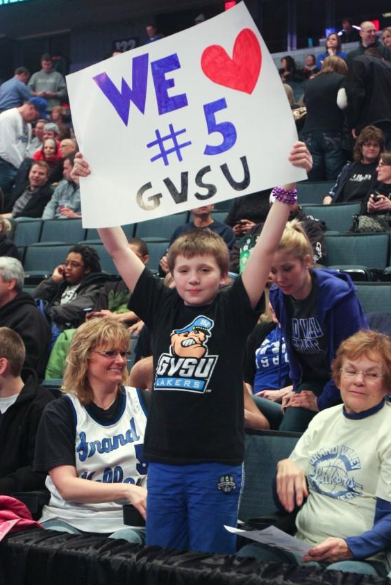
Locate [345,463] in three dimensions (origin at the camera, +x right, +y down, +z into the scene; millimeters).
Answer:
(411, 469, 2298)

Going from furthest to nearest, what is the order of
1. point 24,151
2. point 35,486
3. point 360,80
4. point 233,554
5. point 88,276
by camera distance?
1. point 24,151
2. point 360,80
3. point 88,276
4. point 35,486
5. point 233,554

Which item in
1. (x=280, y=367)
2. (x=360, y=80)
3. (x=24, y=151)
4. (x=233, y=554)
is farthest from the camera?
(x=24, y=151)

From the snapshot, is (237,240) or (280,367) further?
(237,240)

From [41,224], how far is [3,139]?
2370 millimetres

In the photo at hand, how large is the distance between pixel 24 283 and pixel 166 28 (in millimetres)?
10302

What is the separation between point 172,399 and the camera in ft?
7.22

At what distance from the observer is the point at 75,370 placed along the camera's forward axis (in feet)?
8.99

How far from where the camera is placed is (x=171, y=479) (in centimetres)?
218

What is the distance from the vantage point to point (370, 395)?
2.34 m

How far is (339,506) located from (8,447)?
1.35m

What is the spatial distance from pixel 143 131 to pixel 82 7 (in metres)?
13.6

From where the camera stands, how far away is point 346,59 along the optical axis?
7.68 meters

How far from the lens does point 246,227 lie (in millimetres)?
5642

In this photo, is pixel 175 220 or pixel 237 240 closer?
pixel 237 240

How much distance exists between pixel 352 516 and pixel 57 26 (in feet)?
51.1

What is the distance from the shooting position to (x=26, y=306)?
4592 mm

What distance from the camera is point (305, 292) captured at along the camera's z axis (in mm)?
2929

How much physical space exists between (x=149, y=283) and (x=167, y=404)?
14.7 inches

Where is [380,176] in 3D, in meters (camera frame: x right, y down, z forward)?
(1.17, -0.73, 5.28)

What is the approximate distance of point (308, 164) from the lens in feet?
7.49

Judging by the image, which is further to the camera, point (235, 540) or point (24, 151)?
point (24, 151)

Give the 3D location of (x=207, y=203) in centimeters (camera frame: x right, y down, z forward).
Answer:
(3, -24, 229)
